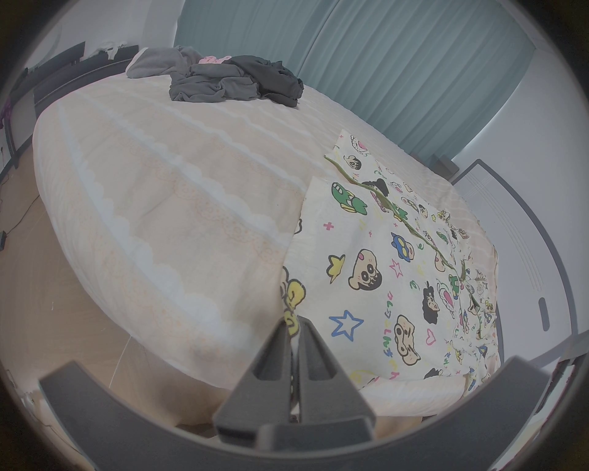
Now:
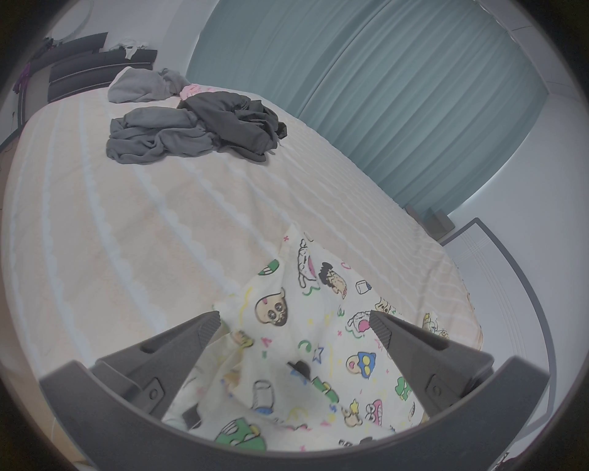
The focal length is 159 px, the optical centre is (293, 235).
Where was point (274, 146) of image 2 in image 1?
[300, 95]
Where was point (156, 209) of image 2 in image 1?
[245, 124]
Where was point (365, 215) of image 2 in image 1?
[380, 149]
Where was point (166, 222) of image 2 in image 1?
[256, 130]
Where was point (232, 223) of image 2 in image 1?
[300, 135]
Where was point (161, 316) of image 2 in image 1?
[283, 173]
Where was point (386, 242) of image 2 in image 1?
[401, 169]
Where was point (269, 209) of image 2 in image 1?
[317, 132]
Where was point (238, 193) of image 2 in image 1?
[293, 121]
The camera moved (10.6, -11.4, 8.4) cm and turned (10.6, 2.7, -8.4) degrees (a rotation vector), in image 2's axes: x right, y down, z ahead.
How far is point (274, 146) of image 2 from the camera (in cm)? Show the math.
Same point in image 1: (300, 95)
Lens distortion: too large to triangulate
Depth by eye ≈ 39.1 cm
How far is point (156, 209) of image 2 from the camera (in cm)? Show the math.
Same point in image 1: (245, 124)
Lens distortion: too large to triangulate
Depth by eye ≈ 15.9 cm
